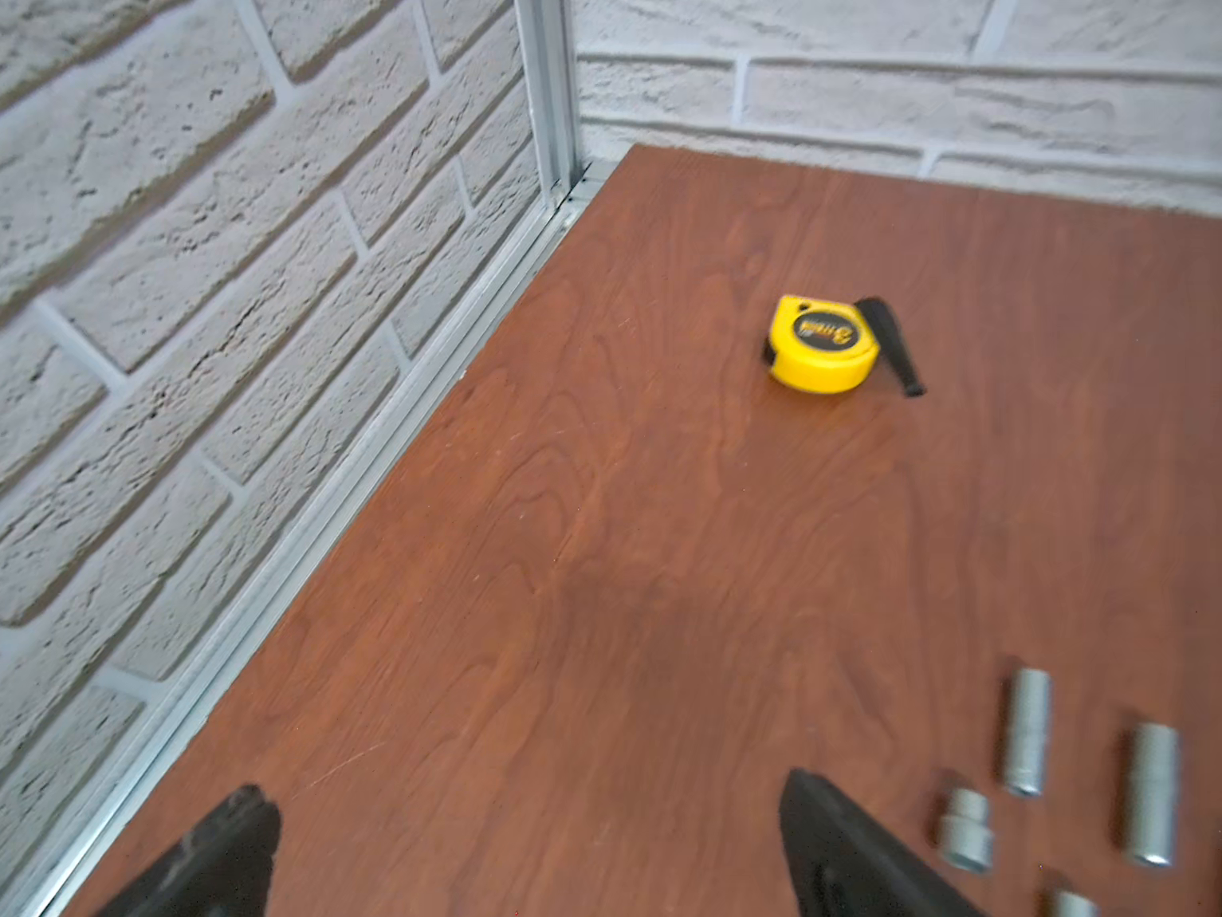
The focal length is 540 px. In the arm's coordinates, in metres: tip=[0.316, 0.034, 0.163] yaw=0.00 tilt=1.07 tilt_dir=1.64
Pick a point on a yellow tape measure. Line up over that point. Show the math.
Yellow tape measure: at (822, 343)
Going straight down, the gripper lands at: (592, 835)
Gap right in the image ≈ 0.147 m
Gap up in the image ≈ 0.220 m
Image right, in the arm's axes = (cos(yaw), sin(yaw)) = (cos(0.00), sin(0.00)) = (1.000, 0.000)
Image up, in the arm's axes = (-sin(yaw), cos(yaw)) = (0.000, 1.000)
Move = gap right × image right + gap up × image up = 0.147 × (1.000, 0.000) + 0.220 × (0.000, 1.000) = (0.147, 0.220) m
Target = tip + move = (0.316, 0.034) + (0.147, 0.220) = (0.463, 0.254) m
Distance to move = √(0.147² + 0.220²) = 0.265 m
Lined up already (within 0.02 m)? 0.265 ≥ 0.02, so no
